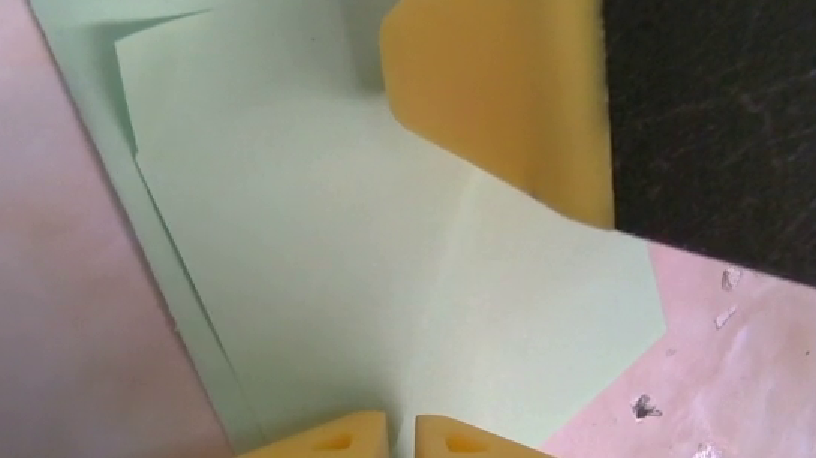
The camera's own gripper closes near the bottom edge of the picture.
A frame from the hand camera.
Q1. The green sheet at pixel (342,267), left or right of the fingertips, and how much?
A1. 0.9 centimetres left

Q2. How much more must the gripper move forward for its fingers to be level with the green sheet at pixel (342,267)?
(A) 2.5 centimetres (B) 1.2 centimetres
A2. B

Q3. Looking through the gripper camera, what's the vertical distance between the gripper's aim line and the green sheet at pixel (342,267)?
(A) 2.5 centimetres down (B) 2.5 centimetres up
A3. B

